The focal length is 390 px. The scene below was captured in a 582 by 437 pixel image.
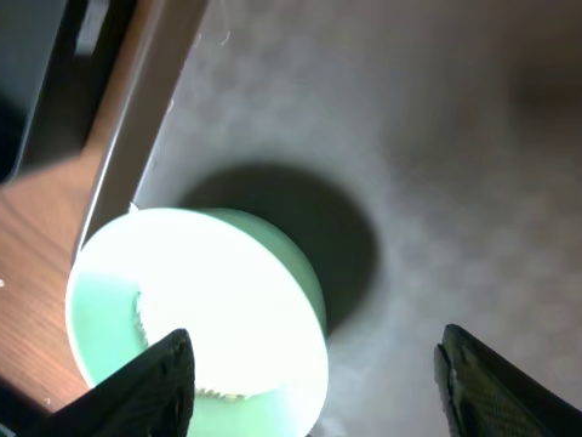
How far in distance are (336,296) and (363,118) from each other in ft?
0.273

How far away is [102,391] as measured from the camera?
65 mm

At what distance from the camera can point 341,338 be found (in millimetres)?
193

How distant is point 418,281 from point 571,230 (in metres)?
0.064

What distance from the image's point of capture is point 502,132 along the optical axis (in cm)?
15.0

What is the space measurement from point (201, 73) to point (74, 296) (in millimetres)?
114

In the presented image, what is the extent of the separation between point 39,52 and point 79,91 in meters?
0.041

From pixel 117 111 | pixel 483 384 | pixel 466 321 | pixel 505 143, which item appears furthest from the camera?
pixel 117 111

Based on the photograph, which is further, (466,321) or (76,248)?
(76,248)

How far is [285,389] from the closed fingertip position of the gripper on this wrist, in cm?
10.6

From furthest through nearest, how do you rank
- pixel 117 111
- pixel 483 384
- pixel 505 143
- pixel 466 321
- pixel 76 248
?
pixel 76 248 > pixel 117 111 > pixel 466 321 > pixel 505 143 > pixel 483 384

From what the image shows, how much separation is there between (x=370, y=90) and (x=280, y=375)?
0.140m

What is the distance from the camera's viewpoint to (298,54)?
16.5 centimetres

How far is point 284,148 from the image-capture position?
177mm

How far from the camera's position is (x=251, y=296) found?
18.9cm

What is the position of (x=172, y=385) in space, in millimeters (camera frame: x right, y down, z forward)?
(-24, 34, 82)

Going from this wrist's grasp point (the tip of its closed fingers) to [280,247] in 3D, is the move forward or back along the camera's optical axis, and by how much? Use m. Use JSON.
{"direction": "forward", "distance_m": 0.084}

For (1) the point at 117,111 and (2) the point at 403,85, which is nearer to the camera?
(2) the point at 403,85

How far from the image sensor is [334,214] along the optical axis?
17.8 cm

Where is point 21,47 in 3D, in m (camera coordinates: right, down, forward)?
(-0.138, -0.087, 0.206)

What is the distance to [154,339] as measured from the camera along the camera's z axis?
0.703ft

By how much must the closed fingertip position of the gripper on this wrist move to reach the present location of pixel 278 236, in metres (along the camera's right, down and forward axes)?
(-0.010, -0.026, 0.090)

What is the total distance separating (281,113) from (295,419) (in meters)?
0.132

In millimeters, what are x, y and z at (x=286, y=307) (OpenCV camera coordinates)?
(-2, 41, 183)

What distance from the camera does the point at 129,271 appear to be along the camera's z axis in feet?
0.635

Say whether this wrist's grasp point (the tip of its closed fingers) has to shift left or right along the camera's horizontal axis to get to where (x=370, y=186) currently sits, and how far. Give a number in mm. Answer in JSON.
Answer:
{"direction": "right", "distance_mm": 30}

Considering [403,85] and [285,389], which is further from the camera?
[285,389]
